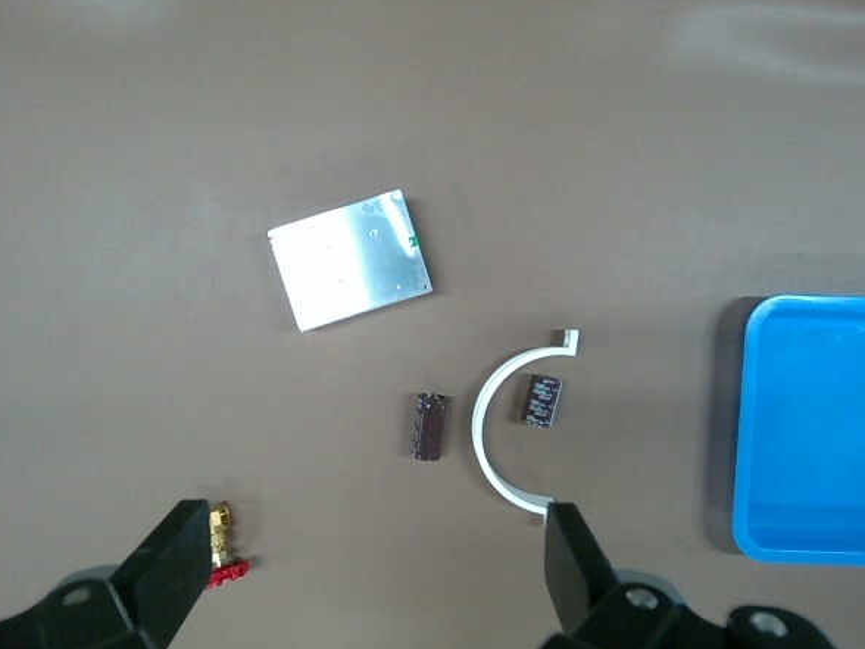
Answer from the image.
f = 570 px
the white curved strip left-right offset	right by 126 mm
end effector to the white curved strip axial	384 mm
